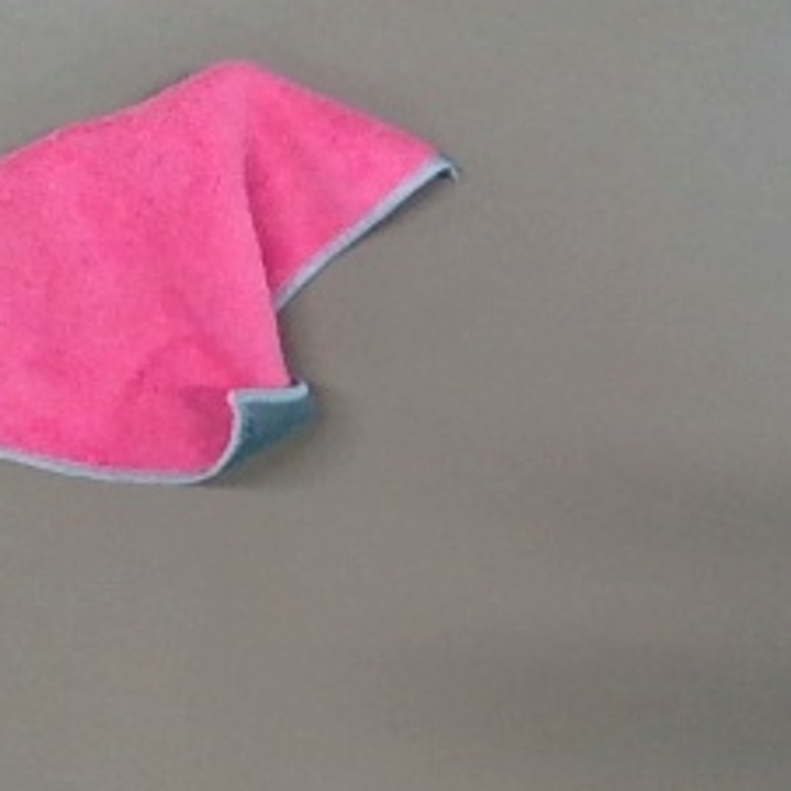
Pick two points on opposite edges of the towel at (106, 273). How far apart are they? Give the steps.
Actual size ≈ 15.2 cm
Edge pixels: (41, 141), (208, 476)
Size in the image = √((208 − 41)² + (476 − 141)²) = 374 px
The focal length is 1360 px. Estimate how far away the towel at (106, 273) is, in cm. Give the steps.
Distance = focal length × actual size / size in the image = 1360 × 15.2 / 374 = 55.3 cm
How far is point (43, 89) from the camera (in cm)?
54.8
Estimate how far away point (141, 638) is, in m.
0.60
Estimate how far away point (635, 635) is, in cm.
59.7
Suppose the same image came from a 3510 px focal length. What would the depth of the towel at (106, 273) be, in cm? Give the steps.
Distance = focal length × actual size / size in the image = 3510 × 15.2 / 374 = 142.7 cm
